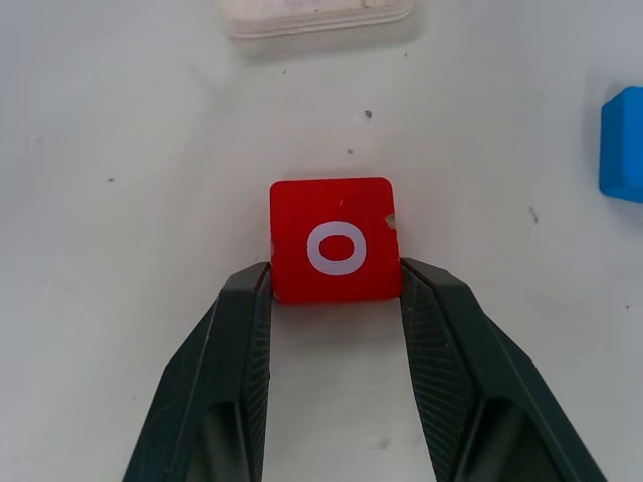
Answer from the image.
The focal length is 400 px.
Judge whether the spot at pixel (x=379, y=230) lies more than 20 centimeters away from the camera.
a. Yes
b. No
b
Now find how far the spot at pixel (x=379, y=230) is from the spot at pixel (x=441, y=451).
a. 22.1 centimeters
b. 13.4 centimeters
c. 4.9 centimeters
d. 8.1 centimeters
c
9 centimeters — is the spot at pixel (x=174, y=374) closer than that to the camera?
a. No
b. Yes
b
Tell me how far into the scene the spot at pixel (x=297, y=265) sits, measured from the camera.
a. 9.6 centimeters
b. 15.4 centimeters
a
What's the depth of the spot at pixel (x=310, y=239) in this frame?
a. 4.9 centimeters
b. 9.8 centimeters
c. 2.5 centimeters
b
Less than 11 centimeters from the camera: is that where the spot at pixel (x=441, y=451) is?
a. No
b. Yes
b
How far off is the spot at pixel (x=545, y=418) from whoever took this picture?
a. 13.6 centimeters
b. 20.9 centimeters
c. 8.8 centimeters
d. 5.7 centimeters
d
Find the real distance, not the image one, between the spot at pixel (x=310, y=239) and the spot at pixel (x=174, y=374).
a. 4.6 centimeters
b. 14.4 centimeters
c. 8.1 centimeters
a
